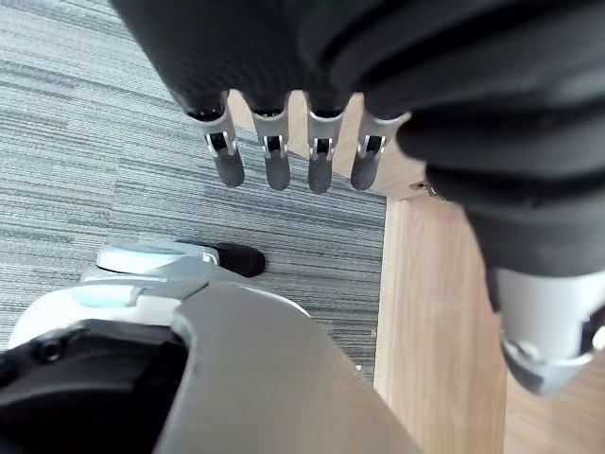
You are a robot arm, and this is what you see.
measured distance the point at 13,365 to the floor at 95,143 (cm): 60.5
estimated 3D distance, the point at 431,346 to the point at 190,304 (cm): 72.0
depth of the point at 13,365 (cm): 6.8
estimated 3D distance, the point at 343,267 to the point at 206,202 (cm): 34.3
